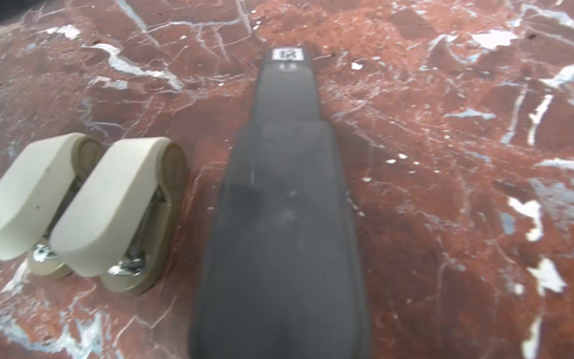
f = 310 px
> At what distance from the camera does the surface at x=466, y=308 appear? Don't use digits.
five inches
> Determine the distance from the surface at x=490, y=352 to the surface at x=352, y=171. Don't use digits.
three inches
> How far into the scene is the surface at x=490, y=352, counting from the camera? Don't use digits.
four inches
